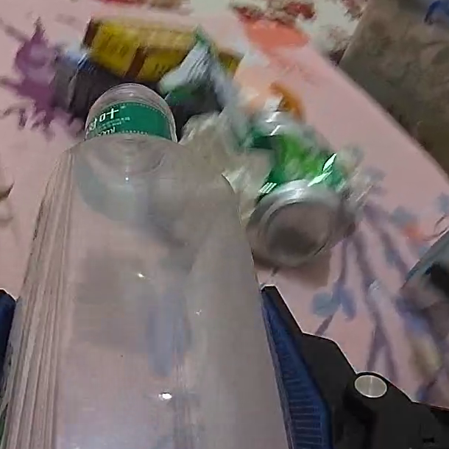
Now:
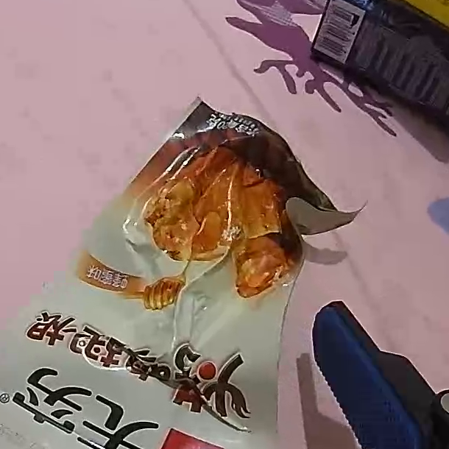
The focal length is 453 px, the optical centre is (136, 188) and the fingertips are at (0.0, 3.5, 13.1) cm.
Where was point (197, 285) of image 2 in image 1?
out of view
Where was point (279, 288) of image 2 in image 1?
out of view
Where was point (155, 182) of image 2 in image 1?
out of view
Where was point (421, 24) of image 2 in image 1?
[111, 74]
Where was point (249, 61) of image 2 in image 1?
out of view
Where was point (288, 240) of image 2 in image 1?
out of view
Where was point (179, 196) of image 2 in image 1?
out of view
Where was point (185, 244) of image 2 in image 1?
out of view
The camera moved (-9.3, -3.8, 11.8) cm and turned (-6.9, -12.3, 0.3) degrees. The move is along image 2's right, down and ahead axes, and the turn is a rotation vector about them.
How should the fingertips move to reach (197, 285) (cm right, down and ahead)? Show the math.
In image 1: out of view, so can't triangulate
Depth by eye ≈ 12.8 cm
Right of the camera = (x − centre x) × depth / focal length = (197 − 136) × 12.8 / 453 = 1.7 cm
Down from the camera = (y − centre y) × depth / focal length = (285 − 188) × 12.8 / 453 = 2.7 cm
From the fingertips = (right, down, depth) − fingertips = (1.7, 2.7, 12.8) − (0.0, 3.5, 13.1) = (1.7, -0.8, -0.3) cm
Between the fingers? yes
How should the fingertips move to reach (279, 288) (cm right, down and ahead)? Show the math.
In image 1: out of view, so can't triangulate
Depth by eye ≈ 13.3 cm
Right of the camera ≈ 4.4 cm
Down from the camera ≈ 3.1 cm
From the fingertips = (right, down, depth) − fingertips = (4.4, 3.1, 13.3) − (0.0, 3.5, 13.1) = (4.4, -0.4, 0.2) cm
Between the fingers? maybe
